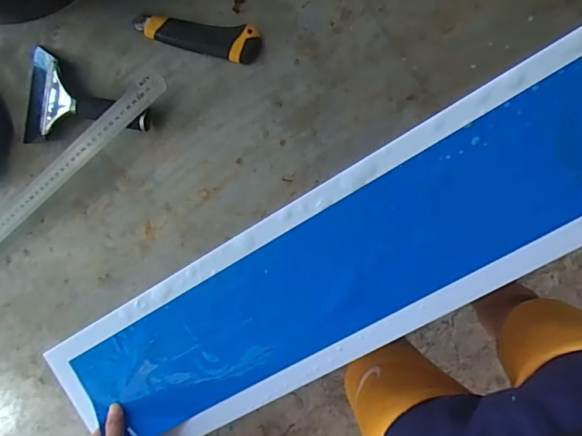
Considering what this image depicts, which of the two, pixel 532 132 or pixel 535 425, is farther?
pixel 532 132

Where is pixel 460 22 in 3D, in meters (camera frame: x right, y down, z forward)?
(0.181, -0.209, 0.492)

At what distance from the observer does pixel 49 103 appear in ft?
1.84

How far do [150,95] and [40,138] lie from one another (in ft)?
0.58

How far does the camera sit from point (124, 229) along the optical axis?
1.928ft

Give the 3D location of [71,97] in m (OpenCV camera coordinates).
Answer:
(-0.272, -0.149, 0.556)

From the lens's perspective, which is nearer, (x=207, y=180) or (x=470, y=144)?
(x=470, y=144)

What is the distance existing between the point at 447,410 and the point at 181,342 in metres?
0.33

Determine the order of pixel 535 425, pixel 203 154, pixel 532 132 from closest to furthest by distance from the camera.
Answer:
pixel 535 425
pixel 532 132
pixel 203 154

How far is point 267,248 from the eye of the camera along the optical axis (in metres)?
0.54

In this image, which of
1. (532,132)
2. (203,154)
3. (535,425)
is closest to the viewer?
(535,425)

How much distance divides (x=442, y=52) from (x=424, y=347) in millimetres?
976

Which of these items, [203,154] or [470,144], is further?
[203,154]

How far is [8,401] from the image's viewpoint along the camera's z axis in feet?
2.10

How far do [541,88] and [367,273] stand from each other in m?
0.27

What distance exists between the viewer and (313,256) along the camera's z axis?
54.5 cm

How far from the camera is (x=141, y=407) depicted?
612 mm

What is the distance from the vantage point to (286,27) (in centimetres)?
52.2

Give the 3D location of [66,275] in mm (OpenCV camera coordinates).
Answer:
(-303, 78, 608)

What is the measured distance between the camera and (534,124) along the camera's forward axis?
489 mm

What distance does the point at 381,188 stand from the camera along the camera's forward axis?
0.52 meters

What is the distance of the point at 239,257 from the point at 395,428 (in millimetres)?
282

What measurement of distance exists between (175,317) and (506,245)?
15.88 inches
